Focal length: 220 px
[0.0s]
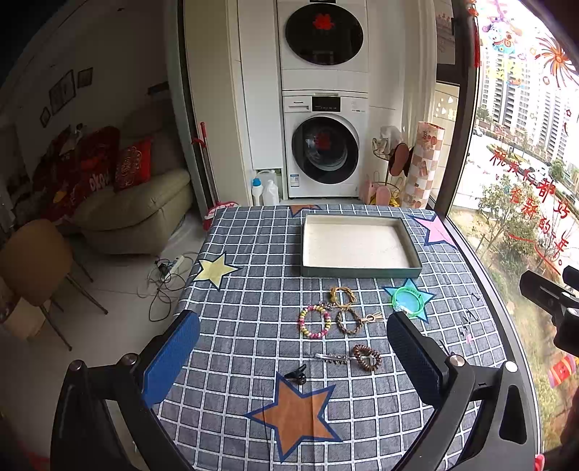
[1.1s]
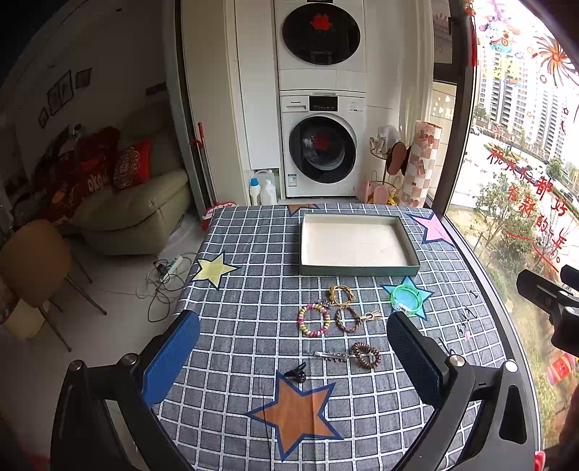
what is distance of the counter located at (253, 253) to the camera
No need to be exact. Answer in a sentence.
It's roughly 579 millimetres from the lens.
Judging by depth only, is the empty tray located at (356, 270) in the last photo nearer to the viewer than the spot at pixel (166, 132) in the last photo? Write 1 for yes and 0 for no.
1
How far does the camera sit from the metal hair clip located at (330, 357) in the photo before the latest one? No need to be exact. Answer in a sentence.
The depth is 362 millimetres.
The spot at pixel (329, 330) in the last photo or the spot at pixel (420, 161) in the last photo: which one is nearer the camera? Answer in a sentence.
The spot at pixel (329, 330) in the last photo is closest.
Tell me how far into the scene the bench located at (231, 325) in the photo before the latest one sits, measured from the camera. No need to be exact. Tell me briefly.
Somewhere near 425 millimetres.
